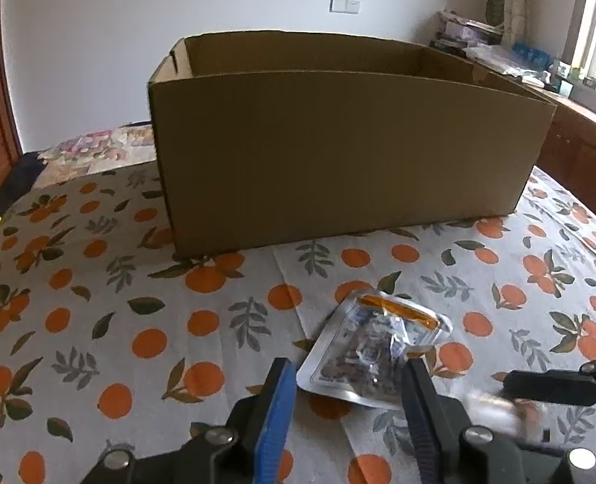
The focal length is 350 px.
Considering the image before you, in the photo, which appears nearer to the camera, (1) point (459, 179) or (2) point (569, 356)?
(2) point (569, 356)

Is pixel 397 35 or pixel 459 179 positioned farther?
pixel 397 35

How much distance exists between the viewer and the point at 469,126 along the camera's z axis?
22.0 centimetres

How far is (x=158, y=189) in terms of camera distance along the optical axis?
0.310 m

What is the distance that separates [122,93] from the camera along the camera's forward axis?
1.668 meters

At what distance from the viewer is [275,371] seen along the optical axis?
10.7 cm

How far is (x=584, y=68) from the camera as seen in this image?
127.4 cm

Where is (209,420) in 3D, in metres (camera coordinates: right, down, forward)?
(-0.045, 0.083, 0.149)

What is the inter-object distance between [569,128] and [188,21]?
6.173 feet

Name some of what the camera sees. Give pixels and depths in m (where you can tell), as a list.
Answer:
- clear snack packet [373,352]
- cardboard box [353,139]: 0.209 m
- worktop [123,346]: 0.180 m

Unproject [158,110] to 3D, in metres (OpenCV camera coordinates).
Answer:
(-0.074, -0.069, 0.167)

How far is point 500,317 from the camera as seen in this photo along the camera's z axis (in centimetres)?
20.2

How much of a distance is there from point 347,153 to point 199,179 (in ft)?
0.299

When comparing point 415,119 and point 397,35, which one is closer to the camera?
point 415,119

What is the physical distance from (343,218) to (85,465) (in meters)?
0.225

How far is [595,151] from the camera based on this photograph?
99.1 cm

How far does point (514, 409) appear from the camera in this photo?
0.452ft

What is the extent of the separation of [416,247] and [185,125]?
18.2 centimetres
